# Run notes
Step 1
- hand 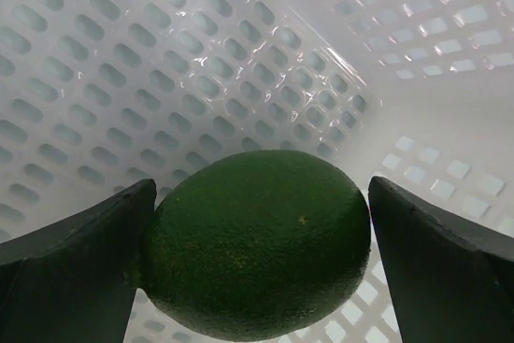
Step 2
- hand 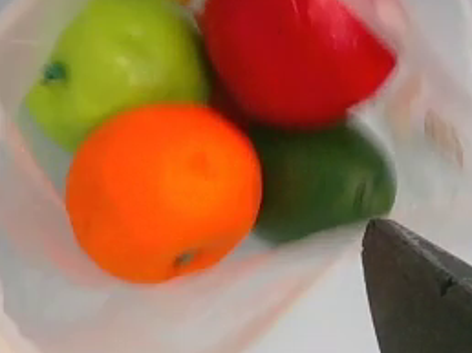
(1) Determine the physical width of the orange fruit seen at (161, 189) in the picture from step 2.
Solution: Approximately 7.5cm.
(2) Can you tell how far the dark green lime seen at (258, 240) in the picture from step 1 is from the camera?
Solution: Looks like 10.4cm.
